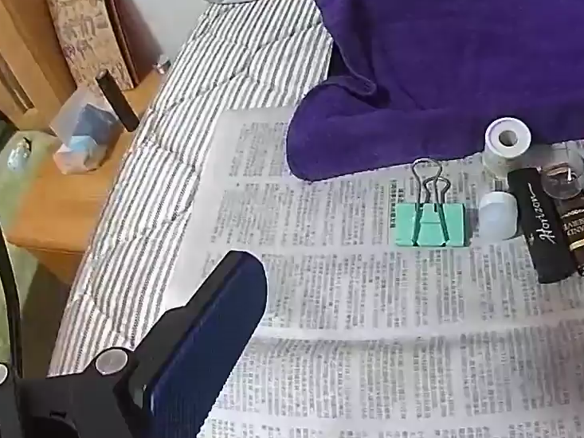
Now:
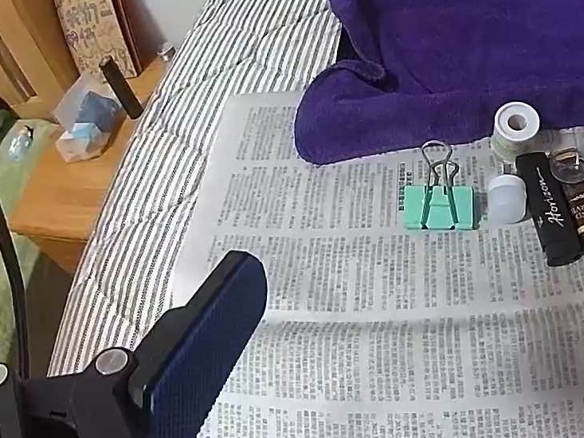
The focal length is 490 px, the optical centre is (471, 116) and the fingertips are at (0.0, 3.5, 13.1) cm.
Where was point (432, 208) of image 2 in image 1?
[423, 225]
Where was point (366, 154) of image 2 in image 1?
[357, 171]
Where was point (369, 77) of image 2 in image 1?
[360, 93]
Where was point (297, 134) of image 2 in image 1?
[289, 150]
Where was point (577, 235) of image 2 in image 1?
[568, 252]
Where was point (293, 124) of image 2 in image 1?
[285, 140]
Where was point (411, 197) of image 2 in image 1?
[402, 214]
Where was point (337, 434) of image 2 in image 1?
out of view
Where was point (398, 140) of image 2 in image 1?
[390, 156]
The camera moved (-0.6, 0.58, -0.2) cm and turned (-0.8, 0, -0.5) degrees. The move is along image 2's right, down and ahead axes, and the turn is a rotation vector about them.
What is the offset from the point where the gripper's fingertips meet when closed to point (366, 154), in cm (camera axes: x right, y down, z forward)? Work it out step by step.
Match in image 1: (357, 171)
Lens distortion: small
Without the rotation = (357, 171) rotated by (0.8, 0, 0.5) degrees = (357, 163)
Disparity in x = 357 - 366 = -9 px, too small to triangulate
Estimated depth ≈ 33.0 cm
Right of the camera = (x - centre x) × depth / focal length = (366 - 471) × 33.0 / 490 = -7.1 cm
Down from the camera = (y - centre y) × depth / focal length = (154 - 116) × 33.0 / 490 = 2.6 cm
Offset = (right, down, depth) - fingertips = (-7.1, 2.6, 33.0) - (0.0, 3.5, 13.1) = (-7.1, -0.9, 19.9) cm
Between the fingers? no
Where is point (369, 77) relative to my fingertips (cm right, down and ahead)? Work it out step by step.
Match in image 1: (360, 93)
Lens distortion: small
Without the rotation = (360, 93) rotated by (0.8, 0, 0.5) degrees = (360, 85)
Disparity in x = 360 - 369 = -9 px, too small to triangulate
Estimated depth ≈ 34.7 cm
Right of the camera ≈ -7.4 cm
Down from the camera ≈ -2.8 cm
Offset = (right, down, depth) - fingertips = (-7.4, -2.8, 34.7) - (0.0, 3.5, 13.1) = (-7.4, -6.3, 21.6) cm
Between the fingers? no
